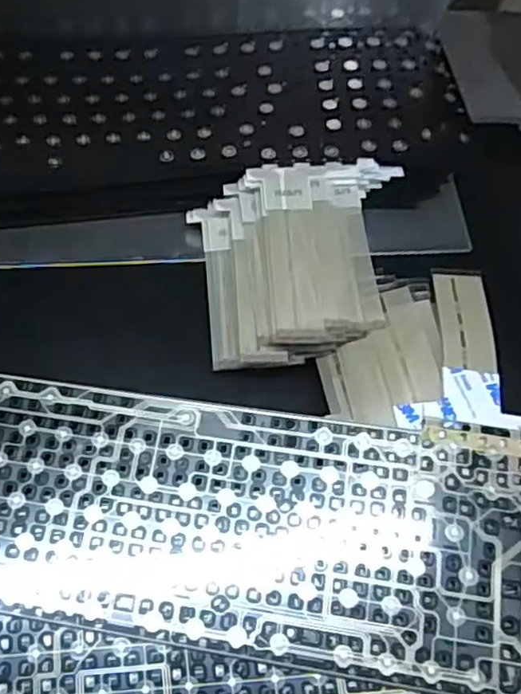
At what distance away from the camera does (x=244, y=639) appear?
255 mm

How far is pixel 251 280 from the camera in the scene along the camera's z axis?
1.217 feet

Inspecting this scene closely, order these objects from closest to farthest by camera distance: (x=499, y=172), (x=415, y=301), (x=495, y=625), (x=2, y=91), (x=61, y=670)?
(x=61, y=670) < (x=495, y=625) < (x=415, y=301) < (x=2, y=91) < (x=499, y=172)

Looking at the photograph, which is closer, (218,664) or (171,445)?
(218,664)

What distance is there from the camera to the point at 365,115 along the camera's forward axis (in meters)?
0.43

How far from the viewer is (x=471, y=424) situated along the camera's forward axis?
0.32 metres

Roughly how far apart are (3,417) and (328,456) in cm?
16.4

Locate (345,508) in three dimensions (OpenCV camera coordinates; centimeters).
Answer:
(4.0, 7.7, 28.9)

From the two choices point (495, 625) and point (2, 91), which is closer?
point (495, 625)

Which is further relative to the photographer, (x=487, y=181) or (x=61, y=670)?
(x=487, y=181)

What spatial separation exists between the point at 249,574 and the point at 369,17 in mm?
404

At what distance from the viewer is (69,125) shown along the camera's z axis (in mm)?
414

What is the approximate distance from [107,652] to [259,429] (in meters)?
0.13

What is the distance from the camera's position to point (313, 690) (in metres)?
0.25

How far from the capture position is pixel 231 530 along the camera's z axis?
27.9 centimetres

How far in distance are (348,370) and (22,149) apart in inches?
9.65

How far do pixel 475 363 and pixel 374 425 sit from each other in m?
0.07

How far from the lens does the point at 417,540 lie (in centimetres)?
28.4

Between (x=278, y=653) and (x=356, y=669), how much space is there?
0.112 ft

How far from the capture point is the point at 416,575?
0.907 ft

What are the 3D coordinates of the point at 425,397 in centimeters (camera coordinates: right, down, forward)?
(8.1, 2.8, 32.1)

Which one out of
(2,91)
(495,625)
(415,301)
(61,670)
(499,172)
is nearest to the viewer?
(61,670)

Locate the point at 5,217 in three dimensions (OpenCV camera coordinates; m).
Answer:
(-0.158, -0.079, 0.381)
